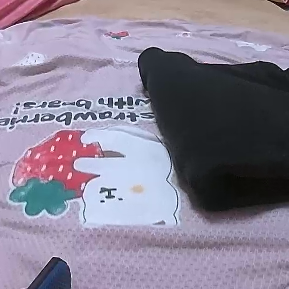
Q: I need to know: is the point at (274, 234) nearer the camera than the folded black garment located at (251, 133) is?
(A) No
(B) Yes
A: B
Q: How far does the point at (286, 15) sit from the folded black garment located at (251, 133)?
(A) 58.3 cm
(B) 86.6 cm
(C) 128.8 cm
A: C
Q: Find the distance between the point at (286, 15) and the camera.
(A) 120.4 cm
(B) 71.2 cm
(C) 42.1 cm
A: A
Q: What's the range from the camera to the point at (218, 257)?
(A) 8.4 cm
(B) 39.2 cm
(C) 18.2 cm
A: C
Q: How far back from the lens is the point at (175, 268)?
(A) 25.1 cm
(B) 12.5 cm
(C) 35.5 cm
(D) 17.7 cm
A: D
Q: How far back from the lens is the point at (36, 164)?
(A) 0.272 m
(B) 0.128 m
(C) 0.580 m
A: A
